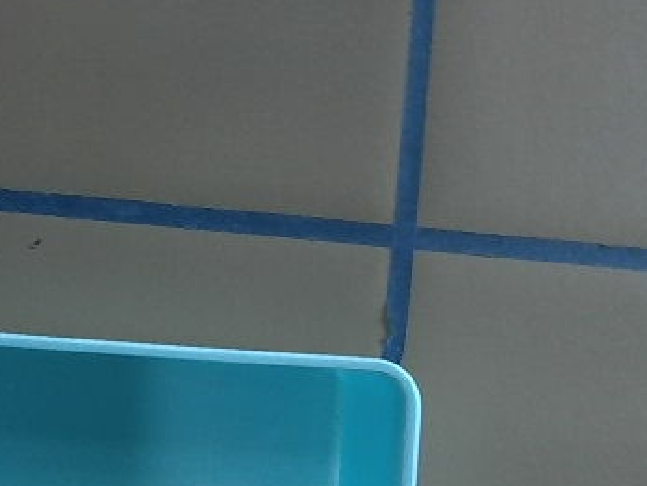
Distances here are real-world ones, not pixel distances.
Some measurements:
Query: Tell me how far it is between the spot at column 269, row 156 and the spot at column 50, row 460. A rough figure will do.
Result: 6 inches
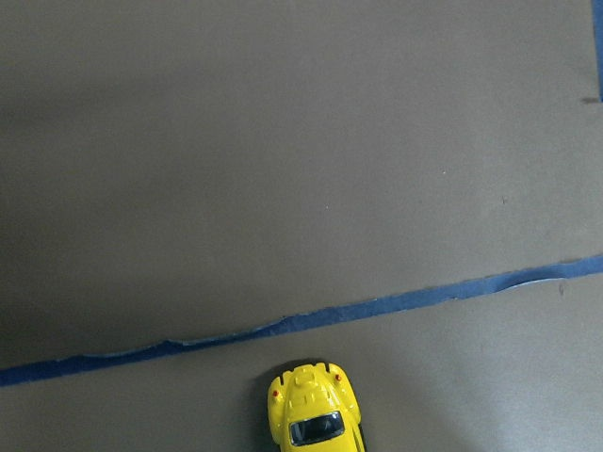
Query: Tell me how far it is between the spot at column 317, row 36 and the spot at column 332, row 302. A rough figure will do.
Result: 5 inches
